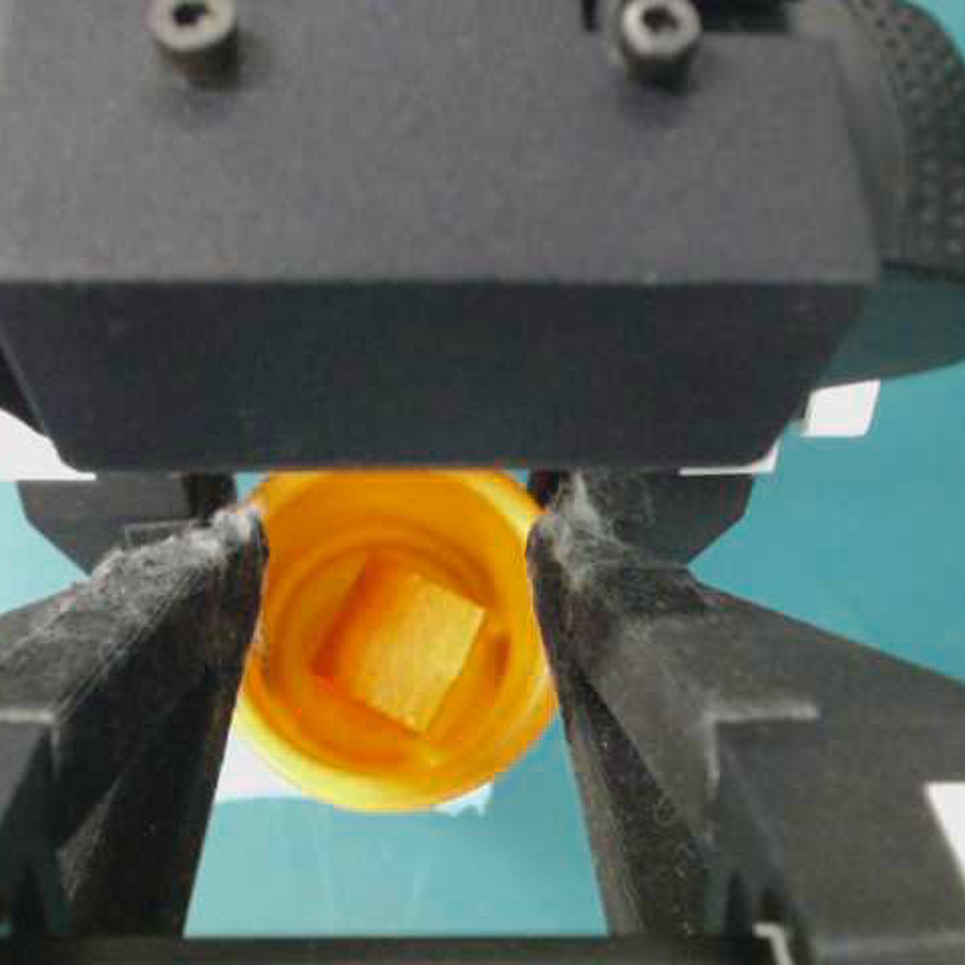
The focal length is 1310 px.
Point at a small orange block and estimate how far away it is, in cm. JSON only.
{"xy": [401, 638], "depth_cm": 21.9}
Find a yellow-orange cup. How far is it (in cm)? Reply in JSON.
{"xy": [397, 684], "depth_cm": 21.7}
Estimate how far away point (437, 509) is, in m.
0.224
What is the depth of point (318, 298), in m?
0.068
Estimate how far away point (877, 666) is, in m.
0.103
